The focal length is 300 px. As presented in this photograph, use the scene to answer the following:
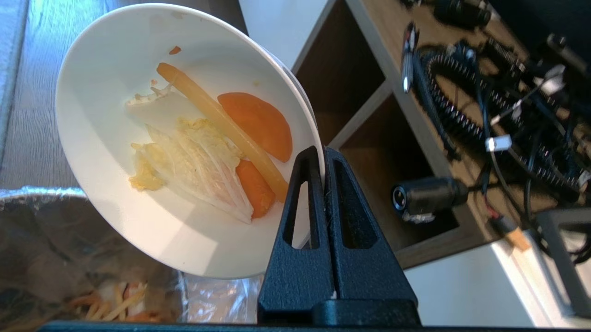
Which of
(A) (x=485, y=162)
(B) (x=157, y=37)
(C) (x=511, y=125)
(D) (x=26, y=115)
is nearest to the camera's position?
(B) (x=157, y=37)

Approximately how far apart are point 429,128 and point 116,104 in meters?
0.267

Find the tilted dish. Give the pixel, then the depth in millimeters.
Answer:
(138, 115), 152 millimeters

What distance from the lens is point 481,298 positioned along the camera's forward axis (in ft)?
0.856

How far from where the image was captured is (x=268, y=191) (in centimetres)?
16.1

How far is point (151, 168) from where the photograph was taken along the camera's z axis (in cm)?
16.1

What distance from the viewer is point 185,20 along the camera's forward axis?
114mm

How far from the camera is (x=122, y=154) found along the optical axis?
0.153 m

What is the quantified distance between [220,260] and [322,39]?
43.2cm

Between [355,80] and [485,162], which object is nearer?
[485,162]

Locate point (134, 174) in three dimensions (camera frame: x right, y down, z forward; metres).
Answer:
(-0.088, 0.004, 0.159)

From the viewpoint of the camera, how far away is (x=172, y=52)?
0.442ft

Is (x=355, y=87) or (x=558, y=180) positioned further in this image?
(x=355, y=87)

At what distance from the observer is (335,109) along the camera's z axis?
0.652m

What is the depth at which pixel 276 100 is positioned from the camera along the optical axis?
0.140 m

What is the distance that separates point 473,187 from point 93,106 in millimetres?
295

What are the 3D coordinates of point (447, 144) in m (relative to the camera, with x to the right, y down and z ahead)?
(0.144, -0.022, 0.282)

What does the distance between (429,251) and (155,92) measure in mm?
292
